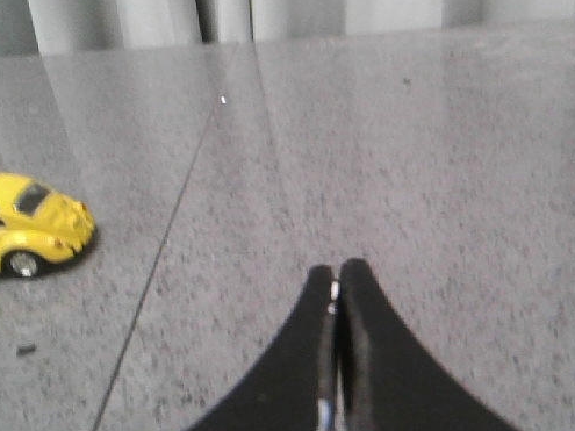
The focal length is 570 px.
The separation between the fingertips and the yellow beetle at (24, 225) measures 211 millimetres.
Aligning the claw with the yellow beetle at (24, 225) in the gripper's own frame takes 148 millimetres to the left and 56 millimetres down.
